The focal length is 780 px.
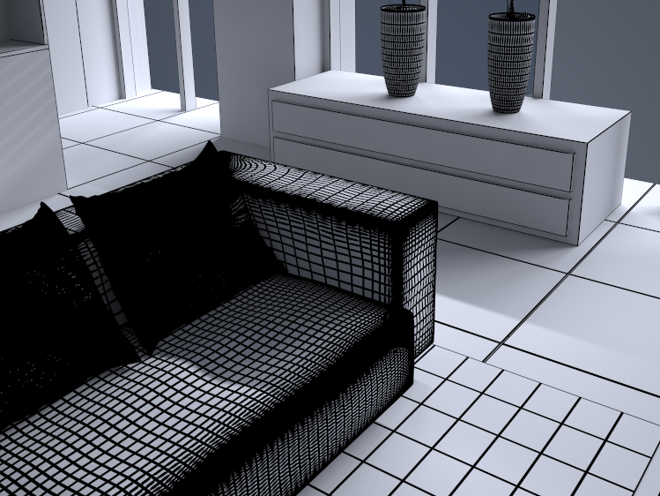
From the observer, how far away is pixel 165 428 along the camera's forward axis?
1.74m

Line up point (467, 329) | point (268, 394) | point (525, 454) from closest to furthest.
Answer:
point (268, 394)
point (525, 454)
point (467, 329)

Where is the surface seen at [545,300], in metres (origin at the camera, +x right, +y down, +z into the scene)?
(0.78, 0.19, 2.85)

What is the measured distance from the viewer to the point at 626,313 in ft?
9.04

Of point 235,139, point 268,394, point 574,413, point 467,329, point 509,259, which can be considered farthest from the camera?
point 235,139

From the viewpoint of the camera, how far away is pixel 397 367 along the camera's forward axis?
7.00ft

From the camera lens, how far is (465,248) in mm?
3251

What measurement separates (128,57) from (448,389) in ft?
13.5

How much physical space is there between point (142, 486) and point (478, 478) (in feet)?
2.88

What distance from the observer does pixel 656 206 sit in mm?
3627

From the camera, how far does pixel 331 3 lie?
4.26 metres

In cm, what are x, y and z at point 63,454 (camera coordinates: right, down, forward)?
(-56, 43, 167)

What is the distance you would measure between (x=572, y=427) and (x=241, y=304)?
98 centimetres

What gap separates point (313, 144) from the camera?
3.91 meters

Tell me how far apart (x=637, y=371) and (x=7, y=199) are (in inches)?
112

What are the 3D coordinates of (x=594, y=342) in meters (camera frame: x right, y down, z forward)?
(0.86, 0.30, 2.59)

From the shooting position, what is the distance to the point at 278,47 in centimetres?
423

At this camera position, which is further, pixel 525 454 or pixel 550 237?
pixel 550 237

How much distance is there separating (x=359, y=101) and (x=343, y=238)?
165 cm

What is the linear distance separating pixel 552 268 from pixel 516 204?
1.22ft

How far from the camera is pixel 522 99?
3.44 m

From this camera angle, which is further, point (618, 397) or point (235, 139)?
point (235, 139)

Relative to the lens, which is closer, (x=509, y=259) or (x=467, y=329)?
(x=467, y=329)
